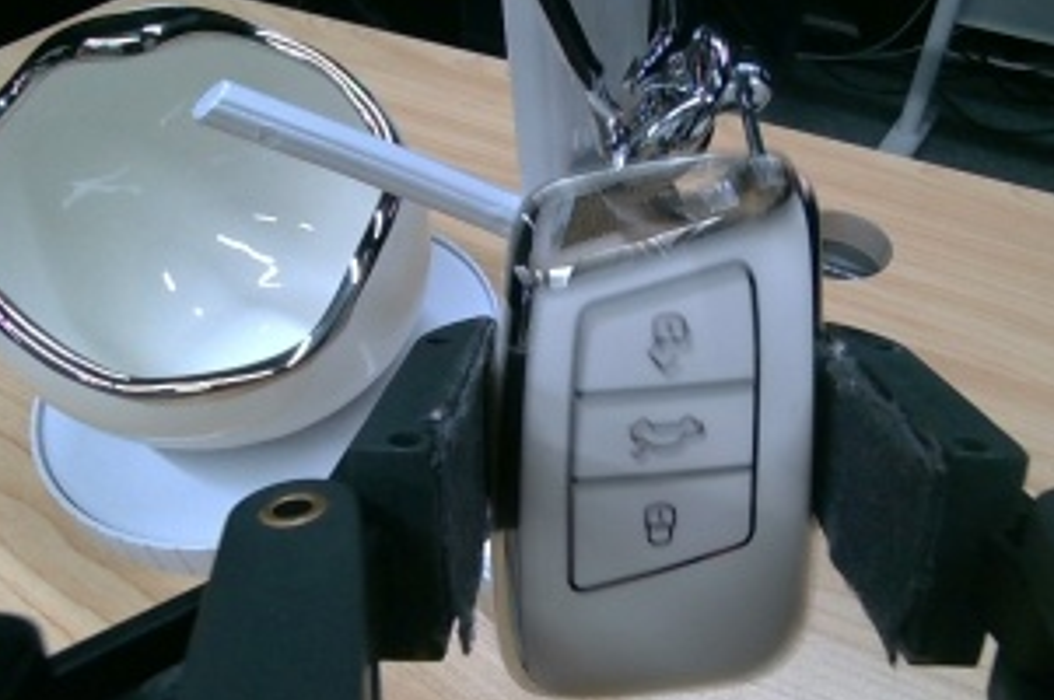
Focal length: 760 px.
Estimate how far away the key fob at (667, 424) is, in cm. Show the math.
Real span ≈ 3.7 cm
Opposite edges: (498, 418), (810, 430)
Span in pixels = √((810 - 498)² + (430 - 418)²) = 312 px
Depth = focal length × real span / span in pixels = 760 × 3.7 / 312 = 9.0 cm
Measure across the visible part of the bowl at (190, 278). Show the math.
Real span ≈ 12.5 cm
Opposite edges: (118, 431), (253, 26)
Span in pixels = √((253 - 118)² + (431 - 26)²) = 427 px
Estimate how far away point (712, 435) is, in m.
0.090
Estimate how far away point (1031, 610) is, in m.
0.066
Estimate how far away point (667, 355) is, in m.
0.090
